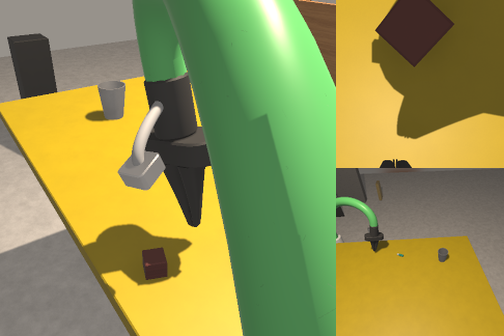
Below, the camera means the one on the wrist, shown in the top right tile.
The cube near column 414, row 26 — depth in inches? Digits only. 4.4
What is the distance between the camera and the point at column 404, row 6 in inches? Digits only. 4.4
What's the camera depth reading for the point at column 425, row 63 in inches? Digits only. 5.7
